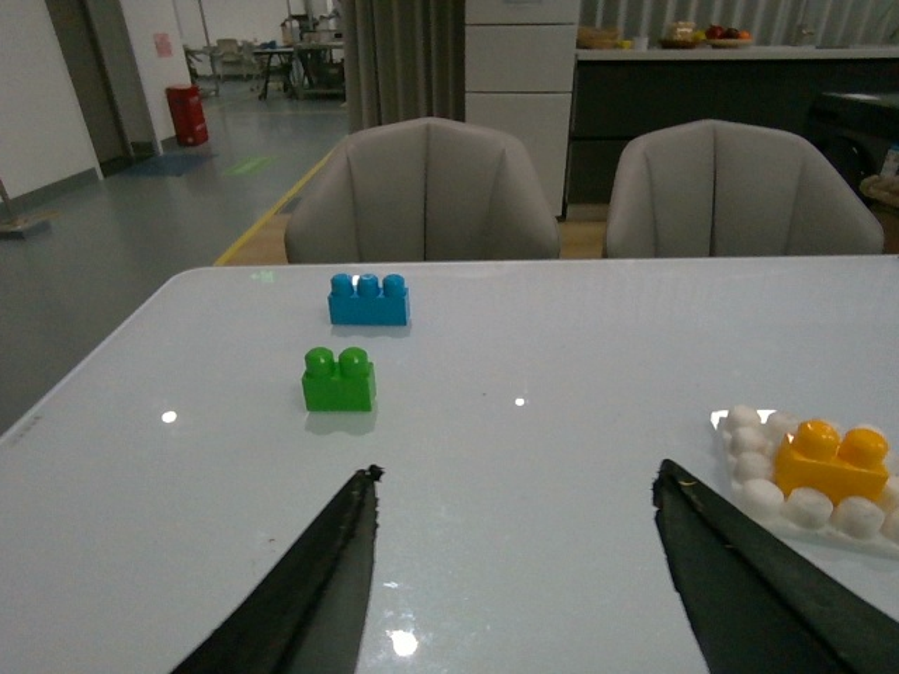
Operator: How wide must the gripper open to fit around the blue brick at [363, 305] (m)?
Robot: Side to side, the width of the blue brick at [363, 305] is about 0.064 meters.
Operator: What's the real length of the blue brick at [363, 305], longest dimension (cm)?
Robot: At full length, the blue brick at [363, 305] measures close to 9.9 centimeters.
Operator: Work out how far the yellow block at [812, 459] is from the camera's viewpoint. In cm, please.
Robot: In this image, the depth of the yellow block at [812, 459] is roughly 41.2 centimeters.
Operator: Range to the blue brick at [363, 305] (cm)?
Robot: The camera sees the blue brick at [363, 305] at a depth of 69.7 centimeters.
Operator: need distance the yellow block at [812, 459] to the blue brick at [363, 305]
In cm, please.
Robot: In the real scene, the yellow block at [812, 459] and the blue brick at [363, 305] are separated by 49.1 centimeters, point to point.
